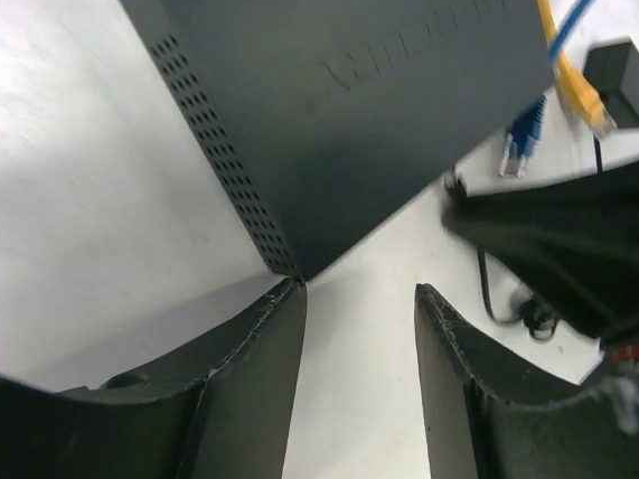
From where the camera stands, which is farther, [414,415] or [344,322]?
[414,415]

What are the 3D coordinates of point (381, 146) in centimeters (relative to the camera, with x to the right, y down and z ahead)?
(2.1, -3.1, 16.1)

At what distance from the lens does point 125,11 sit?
13.7 centimetres

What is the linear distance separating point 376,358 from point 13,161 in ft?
0.467

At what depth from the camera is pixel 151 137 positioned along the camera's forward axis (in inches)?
5.71

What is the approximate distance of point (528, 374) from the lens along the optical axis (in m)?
0.075

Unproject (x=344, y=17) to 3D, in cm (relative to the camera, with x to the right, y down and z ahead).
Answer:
(0.8, -6.8, 14.7)

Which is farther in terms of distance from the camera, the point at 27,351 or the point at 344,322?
the point at 344,322

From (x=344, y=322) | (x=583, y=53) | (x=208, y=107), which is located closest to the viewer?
(x=208, y=107)

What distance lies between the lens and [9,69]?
0.411 ft

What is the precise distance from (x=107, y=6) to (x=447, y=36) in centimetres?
11.0

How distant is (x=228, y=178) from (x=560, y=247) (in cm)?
12.5

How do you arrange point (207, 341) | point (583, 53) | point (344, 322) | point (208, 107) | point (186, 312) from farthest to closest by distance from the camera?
point (583, 53)
point (344, 322)
point (186, 312)
point (208, 107)
point (207, 341)

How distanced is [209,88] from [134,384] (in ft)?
0.263

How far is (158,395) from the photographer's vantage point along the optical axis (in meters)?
0.063

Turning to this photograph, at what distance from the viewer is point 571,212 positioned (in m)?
0.170

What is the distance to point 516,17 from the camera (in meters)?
0.193

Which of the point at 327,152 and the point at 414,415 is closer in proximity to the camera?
the point at 327,152

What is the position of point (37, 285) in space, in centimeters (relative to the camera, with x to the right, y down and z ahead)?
(-7.2, 1.2, 13.3)

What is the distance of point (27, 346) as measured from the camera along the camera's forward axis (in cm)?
13.3

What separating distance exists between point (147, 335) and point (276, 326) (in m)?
0.056

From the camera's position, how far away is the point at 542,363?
279 millimetres

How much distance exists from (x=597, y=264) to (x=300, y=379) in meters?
0.120
